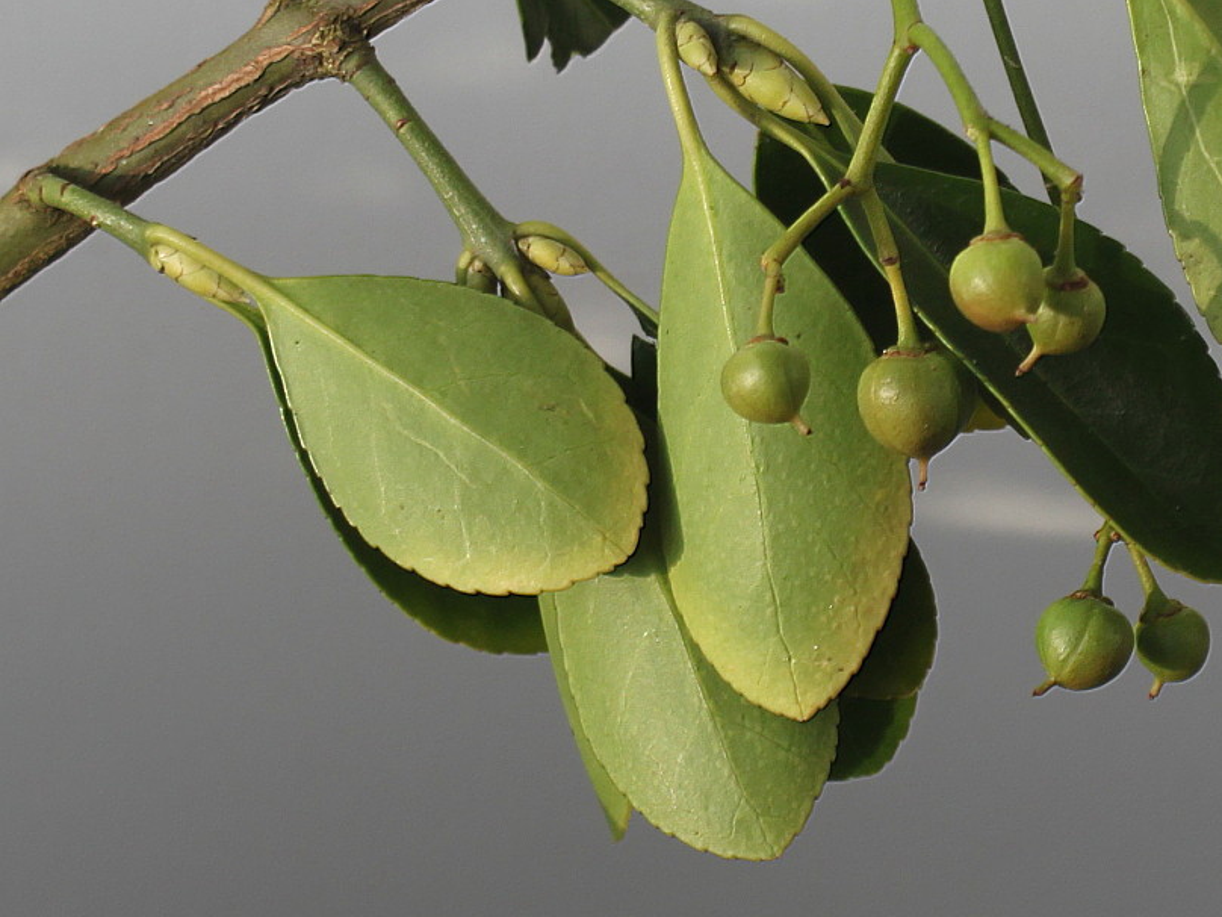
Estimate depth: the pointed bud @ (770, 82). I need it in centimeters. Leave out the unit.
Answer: 22.4
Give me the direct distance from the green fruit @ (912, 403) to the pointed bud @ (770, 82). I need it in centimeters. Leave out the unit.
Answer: 3.2
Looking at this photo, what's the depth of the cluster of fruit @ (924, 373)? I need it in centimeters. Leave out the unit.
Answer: 20.6
